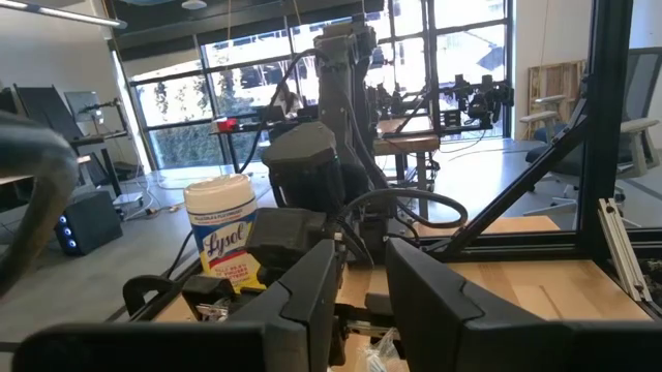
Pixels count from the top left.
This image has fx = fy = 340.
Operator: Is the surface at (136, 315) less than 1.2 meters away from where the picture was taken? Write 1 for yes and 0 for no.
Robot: 1
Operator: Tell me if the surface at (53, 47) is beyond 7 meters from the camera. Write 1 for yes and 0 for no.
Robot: 0
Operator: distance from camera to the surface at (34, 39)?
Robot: That's 4.16 meters.
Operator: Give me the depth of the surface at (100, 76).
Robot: Its depth is about 4.91 meters.
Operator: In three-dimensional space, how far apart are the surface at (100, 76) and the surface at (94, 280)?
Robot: Close to 3.67 meters.
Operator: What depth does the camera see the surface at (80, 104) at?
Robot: Around 3.73 meters.
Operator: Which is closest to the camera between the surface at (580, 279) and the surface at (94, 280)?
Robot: Looks like the surface at (580, 279).
